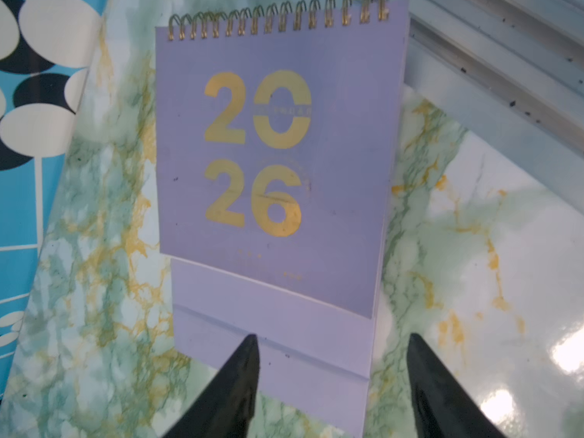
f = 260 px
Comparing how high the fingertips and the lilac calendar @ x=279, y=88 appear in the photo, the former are lower.
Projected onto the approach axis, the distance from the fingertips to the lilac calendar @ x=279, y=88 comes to 8 cm.
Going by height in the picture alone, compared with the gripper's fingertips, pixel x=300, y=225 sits higher.
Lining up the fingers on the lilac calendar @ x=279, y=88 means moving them 2 cm left and 8 cm up.
